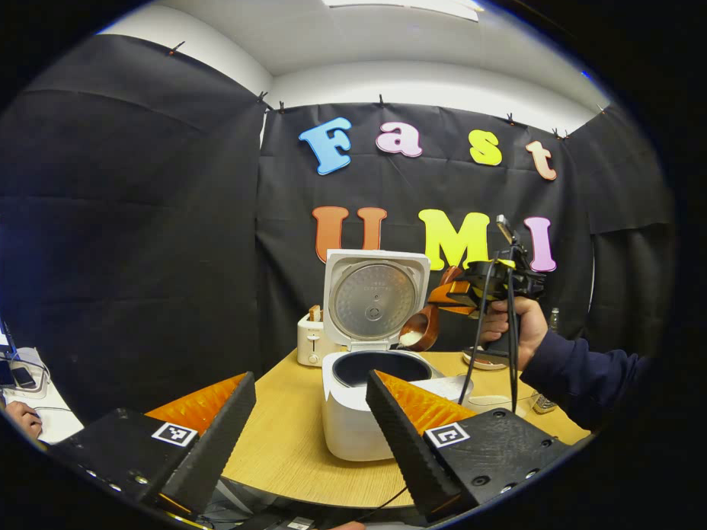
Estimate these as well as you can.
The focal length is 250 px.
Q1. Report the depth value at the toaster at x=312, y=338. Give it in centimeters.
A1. 67 cm.

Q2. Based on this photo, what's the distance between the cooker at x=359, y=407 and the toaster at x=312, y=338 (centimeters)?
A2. 45 cm.

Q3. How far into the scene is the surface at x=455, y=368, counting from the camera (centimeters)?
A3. 69 cm.

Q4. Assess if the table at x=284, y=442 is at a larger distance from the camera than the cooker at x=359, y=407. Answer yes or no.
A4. Yes.

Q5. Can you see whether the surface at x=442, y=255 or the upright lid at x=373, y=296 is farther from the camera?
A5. The surface at x=442, y=255.

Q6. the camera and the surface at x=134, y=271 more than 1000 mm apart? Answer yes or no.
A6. No.

